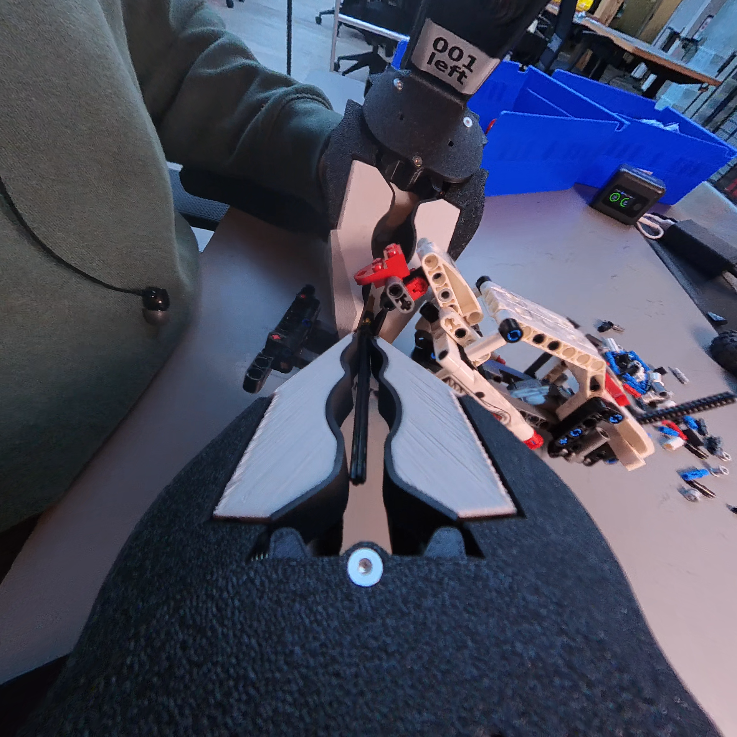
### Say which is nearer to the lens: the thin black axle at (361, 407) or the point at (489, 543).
The point at (489, 543)

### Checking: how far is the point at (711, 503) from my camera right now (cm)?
23.3 cm

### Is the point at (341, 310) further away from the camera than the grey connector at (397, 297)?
Yes

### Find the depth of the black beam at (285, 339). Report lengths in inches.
5.7 in

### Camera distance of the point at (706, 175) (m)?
0.559 m

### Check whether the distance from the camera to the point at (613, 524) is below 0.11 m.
No

